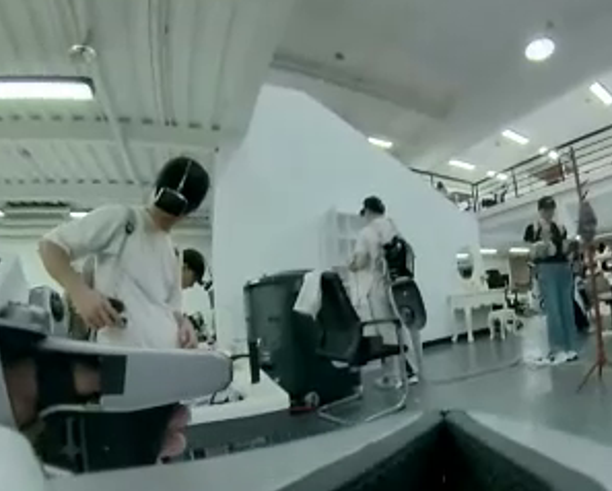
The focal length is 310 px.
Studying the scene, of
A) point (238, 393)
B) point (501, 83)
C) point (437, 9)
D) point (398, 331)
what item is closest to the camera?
point (238, 393)

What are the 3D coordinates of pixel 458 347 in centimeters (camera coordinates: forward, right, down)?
(387.6, 204.6, 147.6)

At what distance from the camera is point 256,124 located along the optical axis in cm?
357.8

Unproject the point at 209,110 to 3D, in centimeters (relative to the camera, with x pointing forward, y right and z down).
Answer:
(307.5, -98.5, -126.2)

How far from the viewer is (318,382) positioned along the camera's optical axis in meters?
2.361

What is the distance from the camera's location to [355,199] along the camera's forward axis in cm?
408.4

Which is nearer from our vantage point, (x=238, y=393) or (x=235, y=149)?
(x=238, y=393)

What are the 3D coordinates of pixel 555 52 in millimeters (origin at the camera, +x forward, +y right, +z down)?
(4276, 4544, -4113)

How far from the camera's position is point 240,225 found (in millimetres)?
3212

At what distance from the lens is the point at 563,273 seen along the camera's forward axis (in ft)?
6.800

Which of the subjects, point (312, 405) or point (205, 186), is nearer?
point (205, 186)

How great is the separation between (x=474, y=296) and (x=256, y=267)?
3.268m

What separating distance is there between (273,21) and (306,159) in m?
2.124

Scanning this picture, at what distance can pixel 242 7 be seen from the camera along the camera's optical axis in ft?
5.906

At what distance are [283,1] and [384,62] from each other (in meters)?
5.394

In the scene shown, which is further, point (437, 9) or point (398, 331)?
point (437, 9)

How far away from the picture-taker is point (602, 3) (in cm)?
292.4

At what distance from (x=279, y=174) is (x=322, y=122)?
3.513 feet

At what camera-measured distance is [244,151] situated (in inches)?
131.52

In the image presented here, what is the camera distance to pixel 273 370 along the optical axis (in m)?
2.439

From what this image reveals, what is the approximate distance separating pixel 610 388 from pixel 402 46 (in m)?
6.619

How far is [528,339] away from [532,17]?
227.46 inches

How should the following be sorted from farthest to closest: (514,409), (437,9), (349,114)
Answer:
1. (349,114)
2. (437,9)
3. (514,409)
